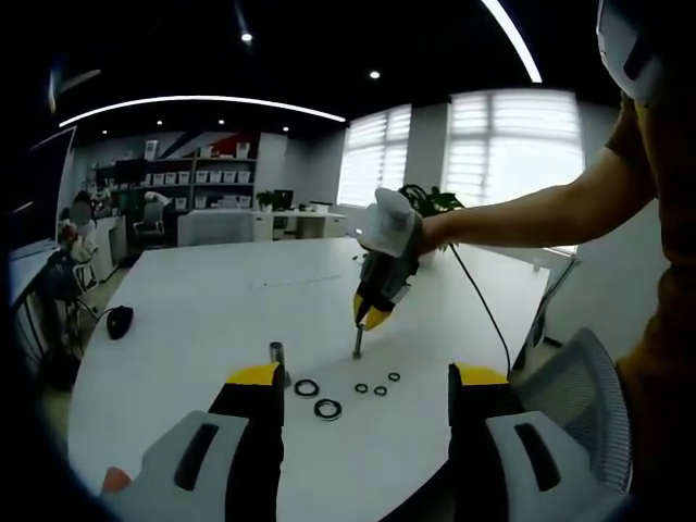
the point at (346, 193) vs the point at (302, 385) depth delta (m) ... 4.126
the point at (309, 250) vs the point at (487, 317) farther ... point at (309, 250)
distance from camera to the point at (463, 128) (m) ... 2.319
depth at the point at (551, 315) (m) ... 1.480
the point at (234, 372) distance from lens (m) ... 0.279
